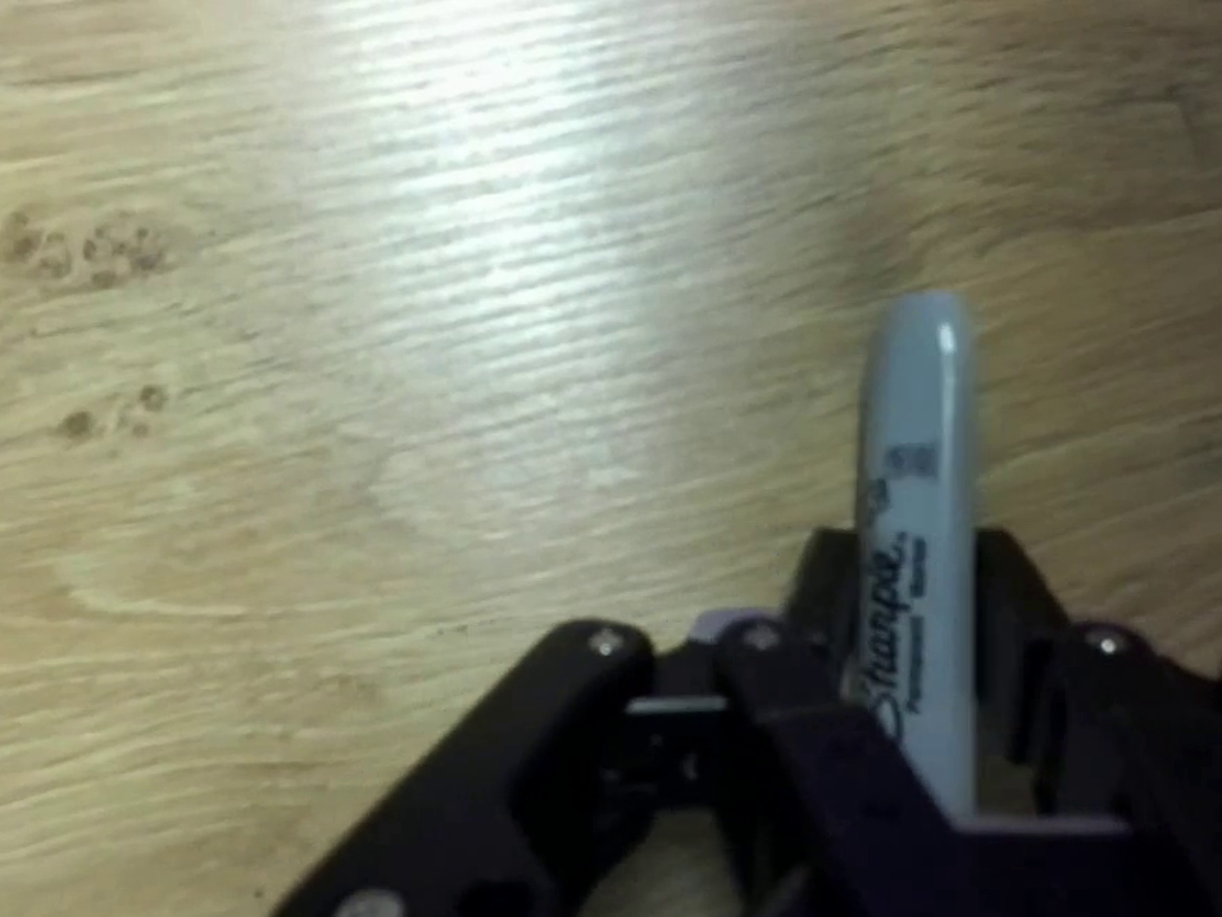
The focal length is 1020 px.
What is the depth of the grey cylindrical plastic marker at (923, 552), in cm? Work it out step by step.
True span ~ 1.7 cm
Edges: (860, 552), (974, 553)
Span in pixels = sqrt((974 - 860)**2 + (553 - 552)**2) = 114 px
Depth = focal length * true span / span in pixels = 1020 * 1.7 / 114 = 15.2 cm
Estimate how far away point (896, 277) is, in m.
0.177
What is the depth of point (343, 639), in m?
0.162
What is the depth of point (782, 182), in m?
0.177
